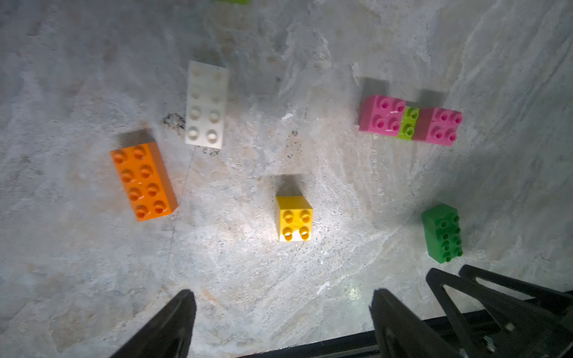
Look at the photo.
Q1. Does the orange oblong brick seen at x=138, y=162 lie closer than 3.1 inches to the tips of the claw?
Options: No | Yes
A1. No

Q2. How far left/right must the TCP travel to sit in line with the yellow brick seen at x=293, y=206?
A2. 0.4 inches right

Q3. Along the line the hand is pointing, how far ahead of the fingertips does the pink brick seen at x=383, y=109 lie?
Options: 3.7 inches | 5.3 inches | 7.5 inches | 10.5 inches
A3. 5.3 inches

Q4. Which way is the pink brick seen at x=383, y=109, left or right of the gripper jaws?
Options: right | left
A4. right

Q5. how about the pink brick seen at x=383, y=109, up or down from the tool axis in the gripper cam?
Options: up | down
A5. up

Q6. In the direction the gripper is pointing, how far off is the yellow brick seen at x=293, y=206?
Options: 2.9 inches | 4.1 inches
A6. 4.1 inches

